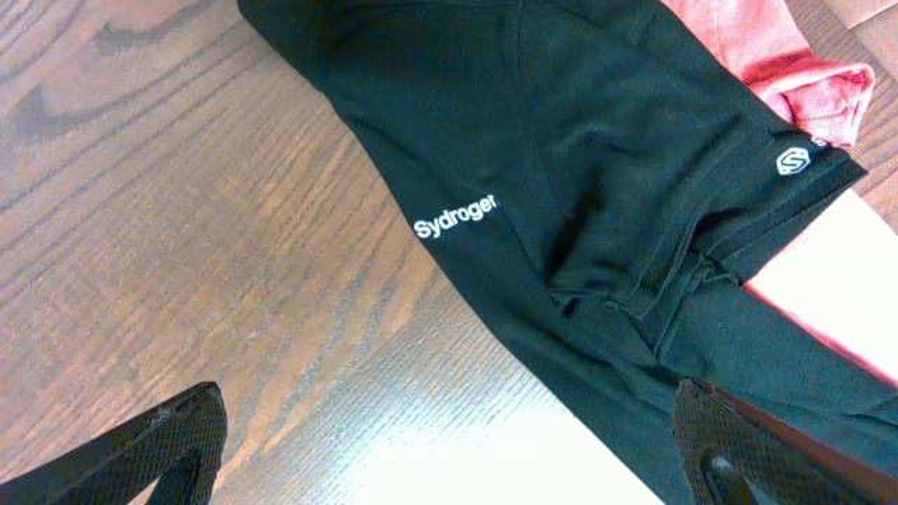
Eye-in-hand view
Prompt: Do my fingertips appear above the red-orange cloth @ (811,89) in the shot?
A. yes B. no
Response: B

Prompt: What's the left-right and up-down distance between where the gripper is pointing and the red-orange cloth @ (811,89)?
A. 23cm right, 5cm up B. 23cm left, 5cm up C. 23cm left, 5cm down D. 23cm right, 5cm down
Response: A

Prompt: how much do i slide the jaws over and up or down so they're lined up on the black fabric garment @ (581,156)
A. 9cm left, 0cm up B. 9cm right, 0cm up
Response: B

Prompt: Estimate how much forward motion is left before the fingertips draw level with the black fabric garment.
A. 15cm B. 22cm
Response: B

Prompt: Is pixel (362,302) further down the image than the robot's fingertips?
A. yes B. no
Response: B

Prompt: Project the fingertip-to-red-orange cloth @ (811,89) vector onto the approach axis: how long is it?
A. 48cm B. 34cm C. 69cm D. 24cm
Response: D

